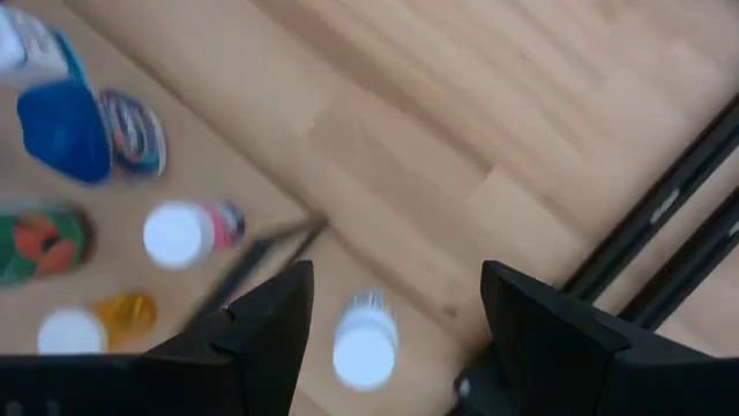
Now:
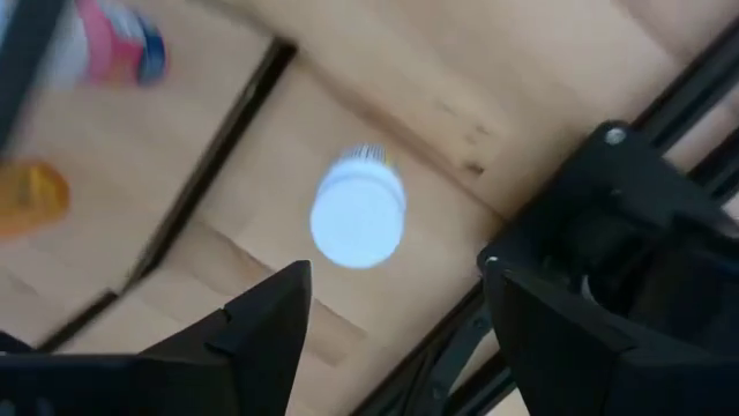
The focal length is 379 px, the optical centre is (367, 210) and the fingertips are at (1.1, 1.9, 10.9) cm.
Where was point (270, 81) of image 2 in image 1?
[308, 243]
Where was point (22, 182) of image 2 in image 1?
[131, 308]
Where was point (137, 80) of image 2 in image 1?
[230, 244]
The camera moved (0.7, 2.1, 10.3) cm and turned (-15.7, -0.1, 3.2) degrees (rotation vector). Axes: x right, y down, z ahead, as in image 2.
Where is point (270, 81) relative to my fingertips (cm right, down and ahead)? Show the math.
Match in image 1: (308, 243)
Lens distortion: small
Without the rotation = (308, 243) rotated by (15.7, 0.1, -3.2) degrees = (307, 142)
Parallax in y = 142 - 81 = 61 px
Pixels from centre = 142 - 210 = -68 px
Depth = (focal length × move down - pixels from centre × move ahead) / parallax = (379 × 2.1 - (-68) × 10.3) / 61 = (795.9 - (-700.4)) / 61 = 1496.3 / 61 = 24.5 cm
Right of the camera = (x - centre x) × depth / focal length = (270 - 367) × 24.5 / 379 = -6.3 cm
Down from the camera = (y - centre y) × depth / focal length = (81 - 210) × 24.5 / 379 = -8.3 cm
From the fingertips = (right, down, depth) - fingertips = (-6.3, -8.3, 24.5) - (1.1, 1.9, 10.9) = (-7.4, -10.2, 13.6) cm
Would the fingertips close on that exact spot? no
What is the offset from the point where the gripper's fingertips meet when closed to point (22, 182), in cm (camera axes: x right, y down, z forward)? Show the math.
Match in image 1: (131, 308)
Lens distortion: small
Without the rotation = (131, 308) rotated by (15.7, 0.1, -3.2) degrees = (143, 214)
Parallax in x = 143 - 22 = 121 px
Pixels from centre = 143 - 367 = -224 px
Depth = (focal length × move right - pixels from centre × move ahead) / parallax = (379 × 0.7 - (-224) × 10.3) / 121 = (265.3 - (-2307.2)) / 121 = 2572.5 / 121 = 21.3 cm
Right of the camera ≈ -19.7 cm
Down from the camera ≈ -1.6 cm
From the fingertips = (right, down, depth) - fingertips = (-19.7, -1.6, 21.3) - (1.1, 1.9, 10.9) = (-20.8, -3.5, 10.4) cm
Would the fingertips close on that exact spot? no
